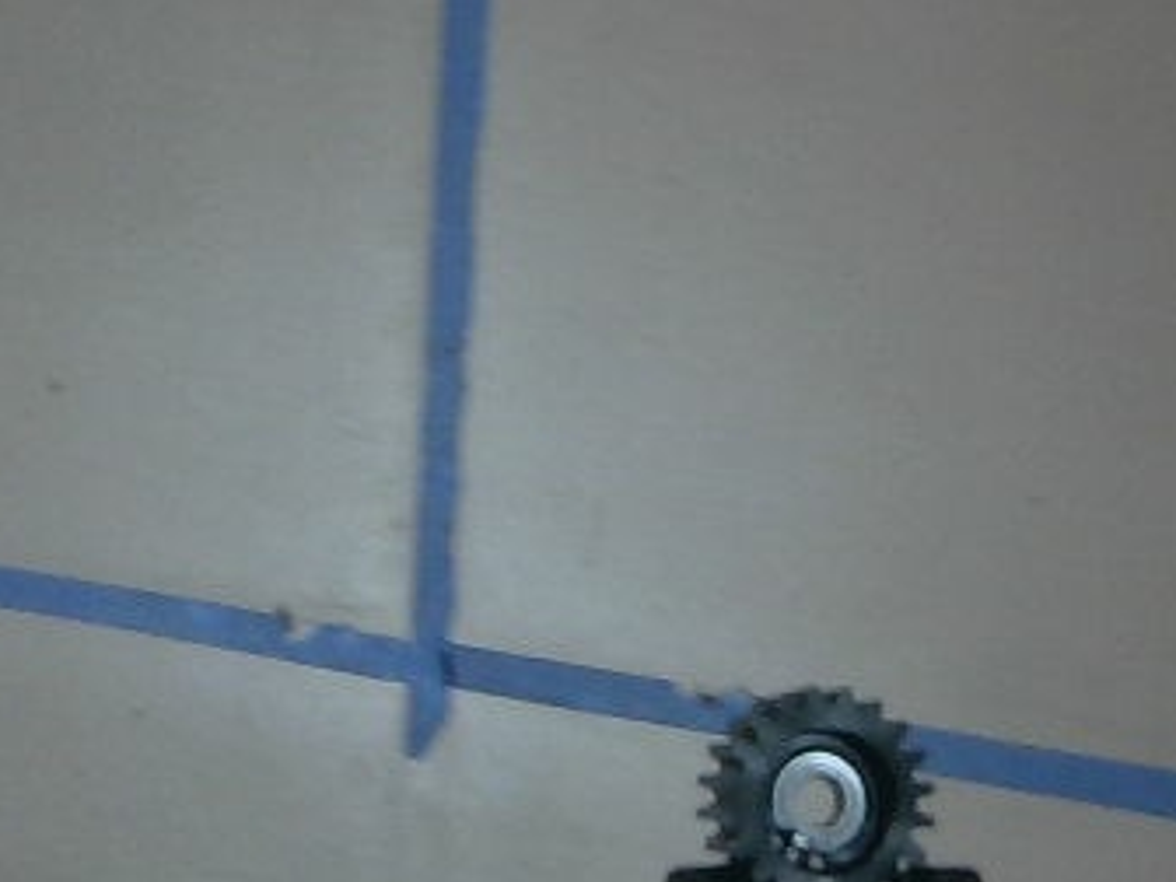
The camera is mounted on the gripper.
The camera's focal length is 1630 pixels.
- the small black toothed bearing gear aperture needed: 22 millimetres.
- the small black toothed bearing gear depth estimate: 166 millimetres.
